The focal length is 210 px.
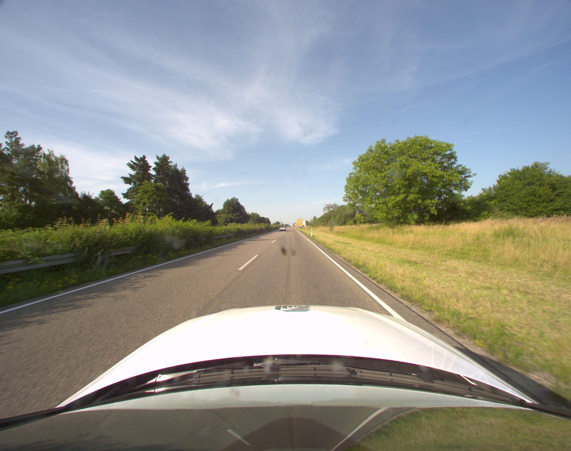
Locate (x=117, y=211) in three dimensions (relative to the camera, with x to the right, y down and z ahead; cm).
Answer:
(-2529, -192, 3145)

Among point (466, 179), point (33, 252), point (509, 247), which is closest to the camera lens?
point (33, 252)

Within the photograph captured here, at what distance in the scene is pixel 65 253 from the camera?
635 cm

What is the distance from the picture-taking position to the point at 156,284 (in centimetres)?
588

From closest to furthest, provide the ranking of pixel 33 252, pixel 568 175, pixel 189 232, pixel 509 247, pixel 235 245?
pixel 33 252, pixel 509 247, pixel 189 232, pixel 235 245, pixel 568 175

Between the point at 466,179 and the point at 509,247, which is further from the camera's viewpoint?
the point at 466,179

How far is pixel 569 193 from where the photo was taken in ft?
77.6

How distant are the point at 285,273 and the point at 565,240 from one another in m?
10.8

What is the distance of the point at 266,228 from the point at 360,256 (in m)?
45.0

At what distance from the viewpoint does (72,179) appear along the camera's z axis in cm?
2693

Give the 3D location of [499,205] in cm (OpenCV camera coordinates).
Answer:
(2670, -233, 2716)

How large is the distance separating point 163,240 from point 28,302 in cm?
637

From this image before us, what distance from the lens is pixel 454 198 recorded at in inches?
865

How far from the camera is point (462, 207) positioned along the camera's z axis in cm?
2243

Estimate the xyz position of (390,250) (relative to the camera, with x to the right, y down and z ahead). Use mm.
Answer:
(5898, 1541, 12473)

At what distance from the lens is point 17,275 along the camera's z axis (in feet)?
17.6

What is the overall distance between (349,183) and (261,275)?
20722 millimetres

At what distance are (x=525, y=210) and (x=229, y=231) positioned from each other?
3382 cm

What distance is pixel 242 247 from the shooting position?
16.2m

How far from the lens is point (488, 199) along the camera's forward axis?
1120 inches

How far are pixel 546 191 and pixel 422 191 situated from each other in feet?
47.6

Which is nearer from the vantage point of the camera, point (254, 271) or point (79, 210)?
point (254, 271)

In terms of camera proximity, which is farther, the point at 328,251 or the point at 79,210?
the point at 79,210
